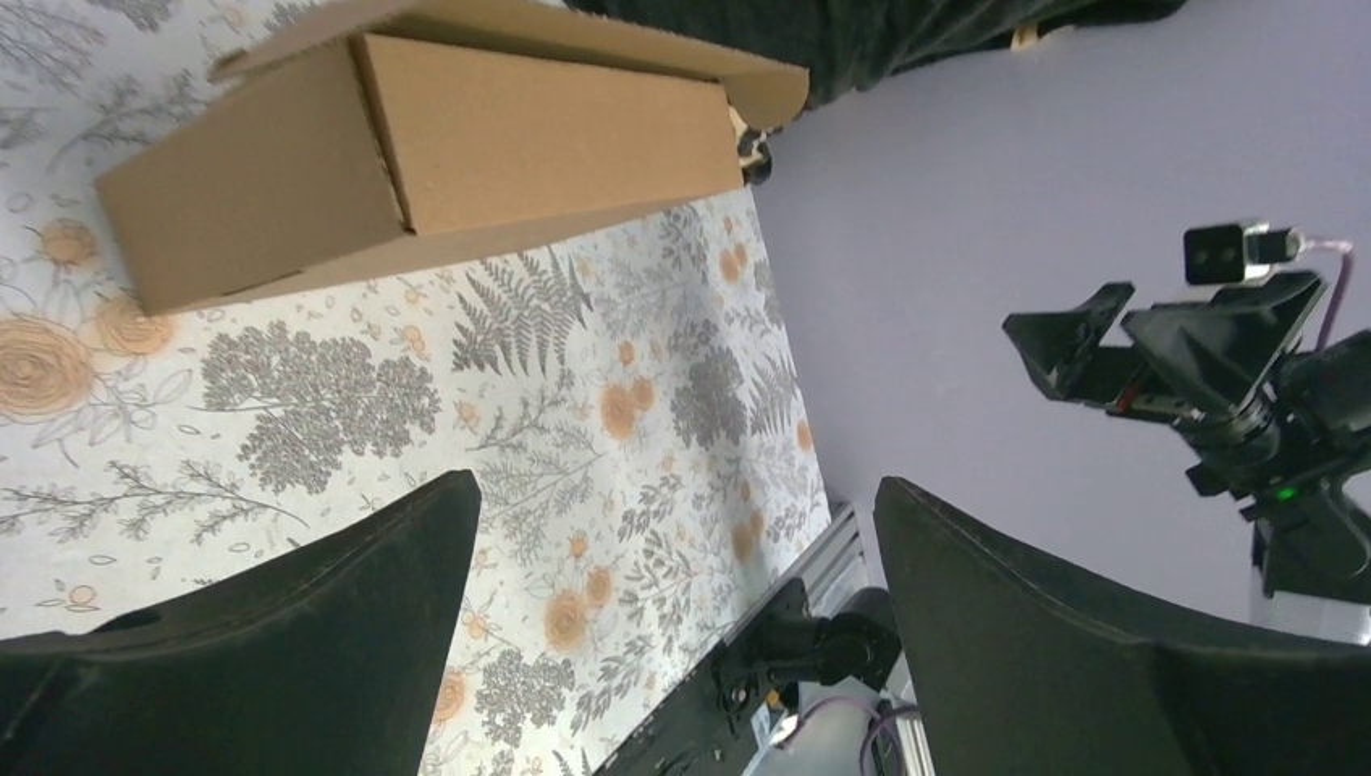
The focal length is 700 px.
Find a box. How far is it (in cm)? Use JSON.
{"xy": [435, 133], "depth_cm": 22.5}
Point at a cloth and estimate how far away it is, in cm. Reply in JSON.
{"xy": [573, 367], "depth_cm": 54.4}
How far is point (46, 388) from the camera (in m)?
0.28
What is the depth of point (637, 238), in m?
0.65
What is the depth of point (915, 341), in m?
0.89
